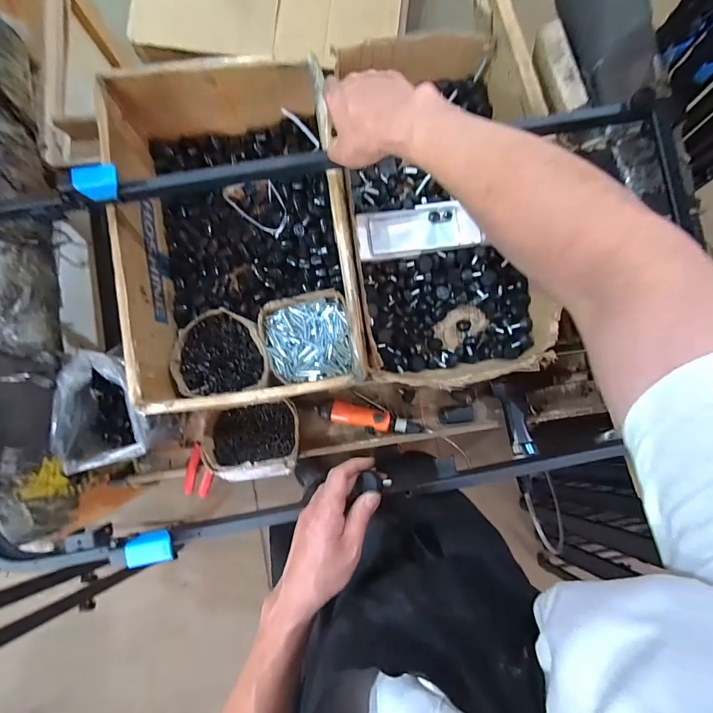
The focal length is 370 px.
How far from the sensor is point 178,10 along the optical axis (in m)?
1.424

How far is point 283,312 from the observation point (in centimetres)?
65.8

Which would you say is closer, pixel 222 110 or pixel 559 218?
pixel 559 218

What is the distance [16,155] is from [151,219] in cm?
18.7

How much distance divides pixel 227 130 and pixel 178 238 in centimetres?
22.4

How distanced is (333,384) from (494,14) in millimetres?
678

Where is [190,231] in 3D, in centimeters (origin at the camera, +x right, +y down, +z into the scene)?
(-31.5, -23.7, 69.6)

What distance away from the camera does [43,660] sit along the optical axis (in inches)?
50.36

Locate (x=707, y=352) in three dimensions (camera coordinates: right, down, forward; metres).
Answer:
(0.183, -0.002, 0.192)

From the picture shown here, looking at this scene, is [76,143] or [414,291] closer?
[414,291]

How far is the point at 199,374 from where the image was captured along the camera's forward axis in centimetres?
64.1

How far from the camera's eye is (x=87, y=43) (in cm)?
85.9

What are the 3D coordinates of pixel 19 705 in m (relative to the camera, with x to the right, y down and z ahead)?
(-1.154, 1.194, 1.256)

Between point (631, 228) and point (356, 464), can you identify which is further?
point (356, 464)

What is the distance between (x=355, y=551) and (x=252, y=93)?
701 millimetres

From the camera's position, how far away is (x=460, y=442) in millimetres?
1228

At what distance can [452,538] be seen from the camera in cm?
54.6

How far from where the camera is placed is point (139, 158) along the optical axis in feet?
2.107

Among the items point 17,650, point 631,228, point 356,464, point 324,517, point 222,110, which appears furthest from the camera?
point 17,650

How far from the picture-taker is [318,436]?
731 millimetres

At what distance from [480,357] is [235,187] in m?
0.572

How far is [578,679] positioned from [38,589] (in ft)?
2.974

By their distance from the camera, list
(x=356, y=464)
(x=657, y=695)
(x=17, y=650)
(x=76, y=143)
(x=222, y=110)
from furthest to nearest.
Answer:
(x=17, y=650) > (x=76, y=143) > (x=222, y=110) > (x=356, y=464) > (x=657, y=695)
